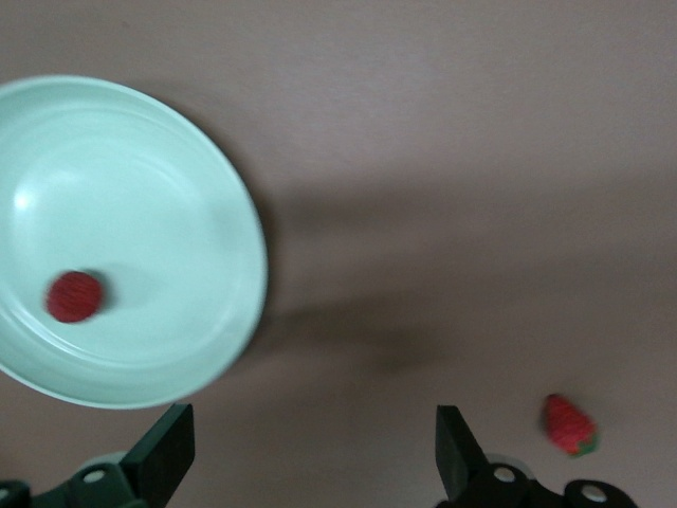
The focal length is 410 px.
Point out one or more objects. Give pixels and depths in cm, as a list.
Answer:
- plate (169,201): 24.9 cm

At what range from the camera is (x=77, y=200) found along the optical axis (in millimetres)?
249

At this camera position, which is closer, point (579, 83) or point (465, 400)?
point (579, 83)

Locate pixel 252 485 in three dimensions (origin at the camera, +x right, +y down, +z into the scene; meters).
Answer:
(-0.067, 0.170, 0.305)

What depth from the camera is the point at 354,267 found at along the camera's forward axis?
0.26 meters

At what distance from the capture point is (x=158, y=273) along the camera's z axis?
26.0cm

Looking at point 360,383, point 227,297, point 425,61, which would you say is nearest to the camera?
point 425,61

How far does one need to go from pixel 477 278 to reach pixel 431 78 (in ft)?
0.41

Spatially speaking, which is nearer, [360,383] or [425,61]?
[425,61]

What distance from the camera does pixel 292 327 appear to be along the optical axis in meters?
0.27

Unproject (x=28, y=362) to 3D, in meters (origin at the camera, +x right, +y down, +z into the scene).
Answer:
(-0.201, 0.067, 0.261)

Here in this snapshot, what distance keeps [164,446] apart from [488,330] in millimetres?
213

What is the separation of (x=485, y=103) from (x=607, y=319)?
6.47 inches

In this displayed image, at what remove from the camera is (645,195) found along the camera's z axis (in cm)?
25.1

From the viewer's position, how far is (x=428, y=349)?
0.28 metres

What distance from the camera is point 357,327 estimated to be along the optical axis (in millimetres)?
273

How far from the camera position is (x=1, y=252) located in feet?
0.83

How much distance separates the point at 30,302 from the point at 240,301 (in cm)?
13.9
